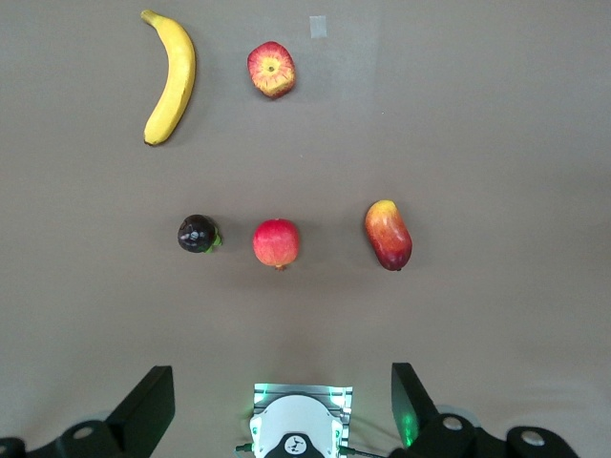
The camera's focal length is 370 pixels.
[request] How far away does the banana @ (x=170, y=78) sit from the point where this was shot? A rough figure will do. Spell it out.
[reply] Five hundred fifty-one millimetres.
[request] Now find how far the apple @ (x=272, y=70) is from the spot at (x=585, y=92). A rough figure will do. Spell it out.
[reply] Four hundred ninety-three millimetres.
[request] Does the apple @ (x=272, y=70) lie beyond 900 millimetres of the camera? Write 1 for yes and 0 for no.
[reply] 0
